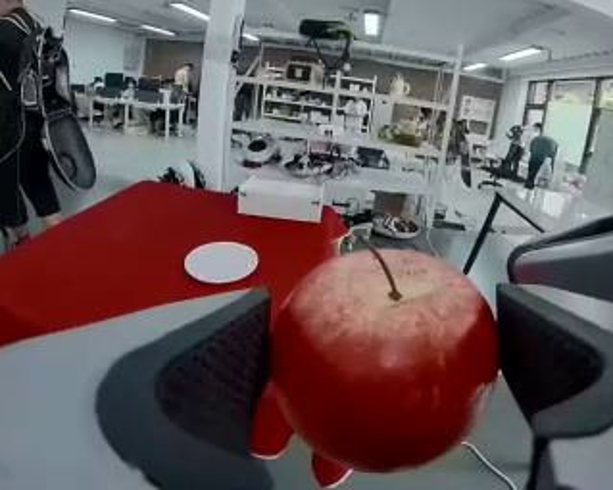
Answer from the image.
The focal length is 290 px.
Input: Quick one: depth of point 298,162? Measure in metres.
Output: I'd estimate 2.563 metres.
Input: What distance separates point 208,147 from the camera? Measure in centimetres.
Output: Approximately 258.1 centimetres.
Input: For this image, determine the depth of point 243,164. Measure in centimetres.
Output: Point 243,164 sits about 278.0 centimetres away.
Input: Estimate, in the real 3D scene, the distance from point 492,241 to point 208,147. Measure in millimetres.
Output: Straight line: 2819 millimetres.
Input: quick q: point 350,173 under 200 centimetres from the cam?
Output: No.
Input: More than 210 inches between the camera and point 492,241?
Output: No.
